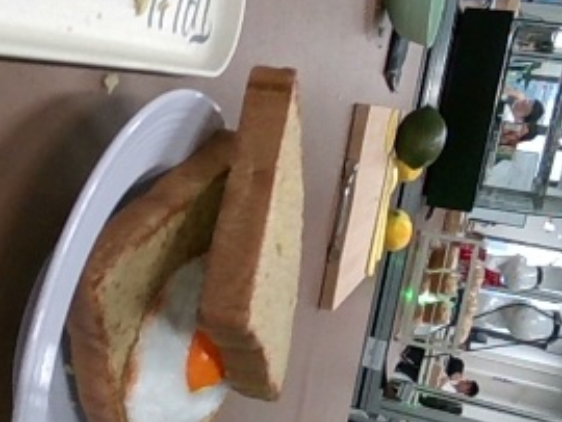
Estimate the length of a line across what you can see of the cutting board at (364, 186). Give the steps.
Physical span ≈ 23.2 cm
Edge pixels: (346, 295), (378, 106)
Apparent span = √((378 − 346)² + (295 − 106)²) = 192 px
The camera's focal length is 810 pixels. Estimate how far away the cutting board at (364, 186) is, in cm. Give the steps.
Depth = focal length × physical span ÷ apparent span = 810 × 23.2 ÷ 192 = 97.9 cm
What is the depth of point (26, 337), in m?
0.251
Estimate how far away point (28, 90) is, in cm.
27.3
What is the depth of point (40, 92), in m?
0.280
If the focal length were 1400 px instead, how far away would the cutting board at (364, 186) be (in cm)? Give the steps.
Depth = focal length × physical span ÷ apparent span = 1400 × 23.2 ÷ 192 = 169.2 cm
